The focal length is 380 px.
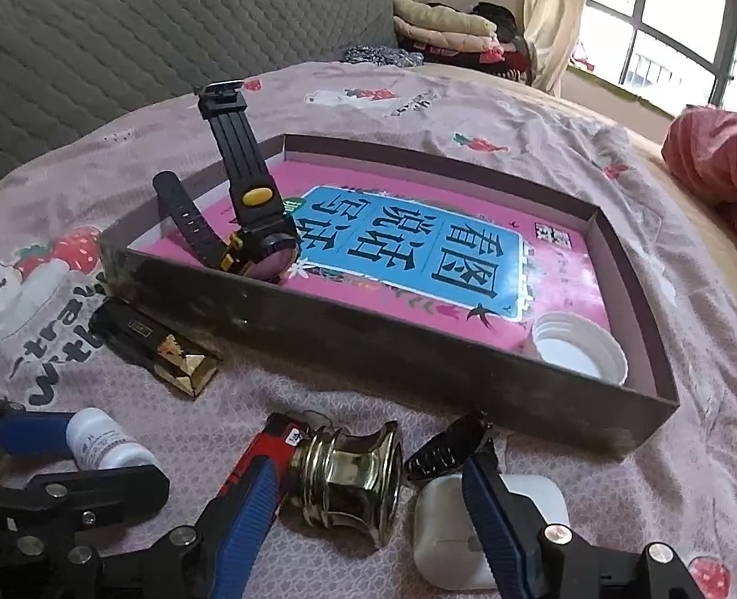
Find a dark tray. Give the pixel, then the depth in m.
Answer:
(377, 359), 0.146 m

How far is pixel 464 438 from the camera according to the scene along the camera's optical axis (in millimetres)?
123

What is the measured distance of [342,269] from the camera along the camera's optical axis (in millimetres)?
208

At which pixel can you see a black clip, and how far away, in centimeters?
(450,444), 12.7 centimeters

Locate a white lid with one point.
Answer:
[581,347]

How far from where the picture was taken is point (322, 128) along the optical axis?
44.6 centimetres

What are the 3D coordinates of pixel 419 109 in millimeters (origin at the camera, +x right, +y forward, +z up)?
(81, 560, 319)

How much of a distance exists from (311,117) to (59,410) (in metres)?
0.470

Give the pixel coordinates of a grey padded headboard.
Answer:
[103,24]

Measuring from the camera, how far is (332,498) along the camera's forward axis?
100 millimetres

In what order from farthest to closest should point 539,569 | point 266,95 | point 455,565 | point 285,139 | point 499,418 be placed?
point 266,95 → point 285,139 → point 499,418 → point 455,565 → point 539,569

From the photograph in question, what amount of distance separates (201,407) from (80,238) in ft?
0.698

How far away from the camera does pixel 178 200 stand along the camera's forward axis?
8.75 inches

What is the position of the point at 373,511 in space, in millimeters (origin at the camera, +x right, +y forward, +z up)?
(2, 97, -62)

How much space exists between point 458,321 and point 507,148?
38.6 centimetres

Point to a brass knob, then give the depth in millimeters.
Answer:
[350,481], 100 millimeters

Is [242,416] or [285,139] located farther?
[285,139]

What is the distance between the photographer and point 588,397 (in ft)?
0.395

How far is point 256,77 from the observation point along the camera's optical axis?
28.52 inches

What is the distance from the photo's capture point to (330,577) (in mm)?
98

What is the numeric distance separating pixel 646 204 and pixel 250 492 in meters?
0.541

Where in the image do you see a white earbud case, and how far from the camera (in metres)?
[445,537], 0.100 metres
